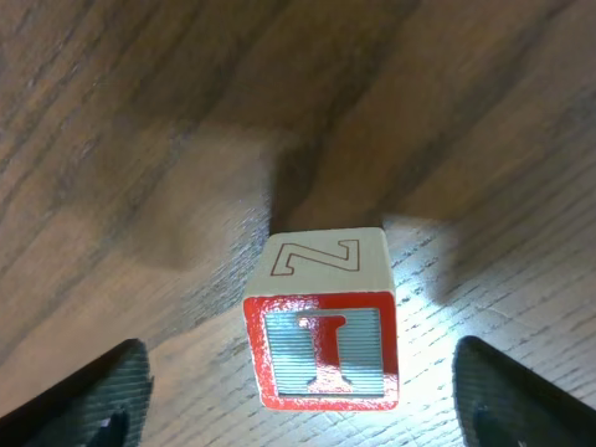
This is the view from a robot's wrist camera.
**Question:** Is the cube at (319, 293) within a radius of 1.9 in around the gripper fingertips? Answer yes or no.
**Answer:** Yes

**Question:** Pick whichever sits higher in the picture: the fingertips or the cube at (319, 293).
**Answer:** The cube at (319, 293)

